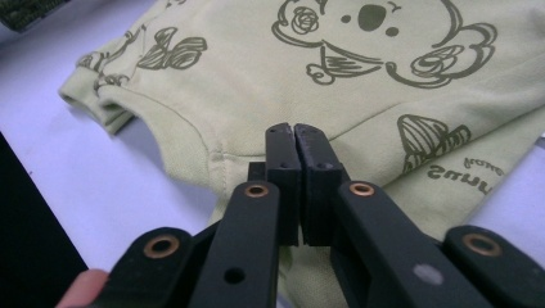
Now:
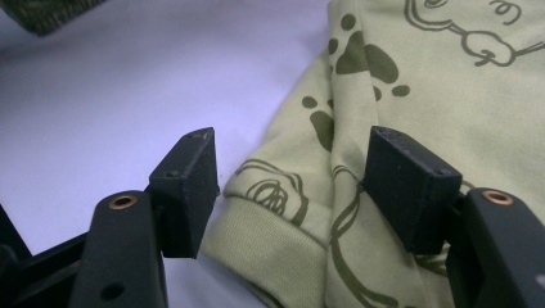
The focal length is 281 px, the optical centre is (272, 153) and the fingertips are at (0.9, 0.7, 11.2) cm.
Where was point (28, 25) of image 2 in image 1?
[11, 25]
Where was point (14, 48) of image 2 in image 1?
[5, 42]
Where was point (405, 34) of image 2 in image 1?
out of view
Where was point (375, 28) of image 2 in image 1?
out of view
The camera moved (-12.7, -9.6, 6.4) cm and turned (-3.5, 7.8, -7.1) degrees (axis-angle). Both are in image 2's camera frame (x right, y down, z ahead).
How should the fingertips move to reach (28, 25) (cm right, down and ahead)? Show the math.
Match in image 1: (11, 25)
Lens distortion: small
With the camera's turn undone = (11, 25) rotated by (3.5, -7.8, 7.1) degrees = (-60, -59)
Parallax in x = -60 - 28 = -88 px
Pixels from centre = -60 - 272 = -332 px
Depth = (focal length · move right - pixels from centre · move ahead) / parallax = (281 · (-12.7) - (-332) · 6.4) / (-88) = (-3568.7 - (-2124.8)) / (-88) = -1443.9 / (-88) = 16.4 cm
Right of the camera ≈ -14.3 cm
Down from the camera ≈ -7.7 cm
From the fingertips = (right, down, depth) - fingertips = (-14.3, -7.7, 16.4) - (0.9, 0.7, 11.2) = (-15.2, -8.4, 5.2) cm
If I closed now, would that point be between the fingertips? no
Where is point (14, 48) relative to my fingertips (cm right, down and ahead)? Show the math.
Match in image 1: (5, 42)
Lens distortion: small
With the camera's turn undone = (5, 42) rotated by (3.5, -7.8, 7.1) degrees = (-69, -40)
Parallax in y = -40 - 48 = -88 px
Pixels from centre = -40 - 153 = -193 px
Depth = (focal length · move down - pixels from centre · move ahead) / parallax = (281 · (-9.6) - (-193) · 6.4) / (-88) = (-2697.6 - (-1235.2)) / (-88) = -1462.4 / (-88) = 16.6 cm
Right of the camera ≈ -15.4 cm
Down from the camera ≈ -6.3 cm
From the fingertips = (right, down, depth) - fingertips = (-15.4, -6.3, 16.6) - (0.9, 0.7, 11.2) = (-16.3, -7.0, 5.4) cm
If I closed now, would that point be between the fingertips? no
